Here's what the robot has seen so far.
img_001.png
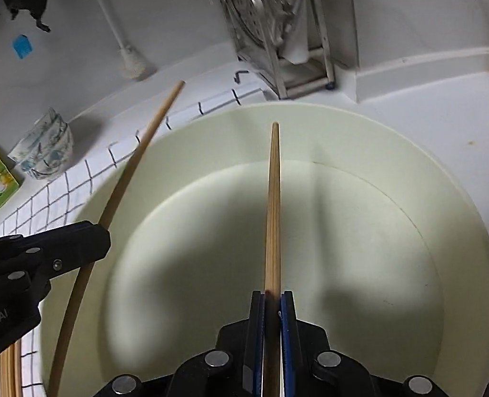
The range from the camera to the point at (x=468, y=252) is 12 centimetres.
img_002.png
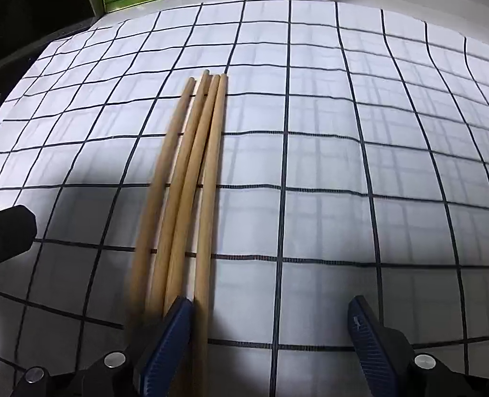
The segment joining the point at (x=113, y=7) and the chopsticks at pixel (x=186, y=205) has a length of 42 centimetres.
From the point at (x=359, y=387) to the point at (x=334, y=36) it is 27 centimetres.
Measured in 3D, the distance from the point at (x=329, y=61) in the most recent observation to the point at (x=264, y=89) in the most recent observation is 7 centimetres.
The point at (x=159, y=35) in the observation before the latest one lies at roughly 46 centimetres from the camera.
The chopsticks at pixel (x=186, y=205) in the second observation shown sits 15 centimetres from the camera.
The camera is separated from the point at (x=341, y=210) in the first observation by 21 centimetres.
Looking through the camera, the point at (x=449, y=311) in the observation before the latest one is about 13 centimetres away.
